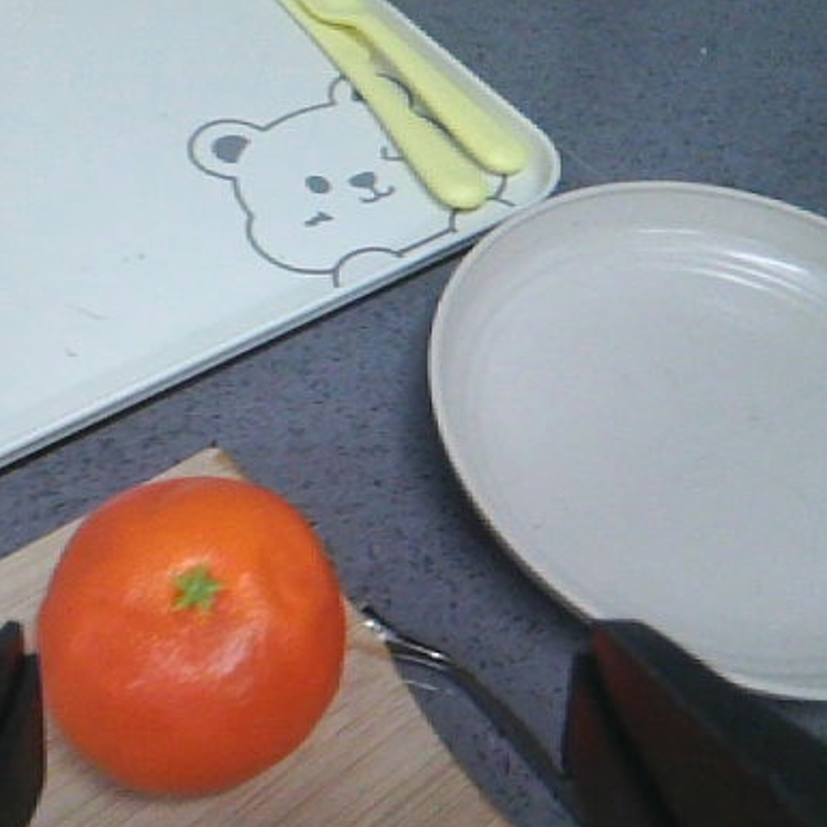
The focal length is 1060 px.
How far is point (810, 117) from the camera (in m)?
0.46
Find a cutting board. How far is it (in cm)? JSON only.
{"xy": [16, 202], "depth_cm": 37.8}
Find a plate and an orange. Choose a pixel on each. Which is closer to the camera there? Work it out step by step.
Plate: at (714, 409), depth ≈ 35.6 cm
Orange: at (192, 628), depth ≈ 22.1 cm
Comparison: 22.1 < 35.6
Closer: orange
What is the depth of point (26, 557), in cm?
28.3
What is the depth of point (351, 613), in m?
0.28
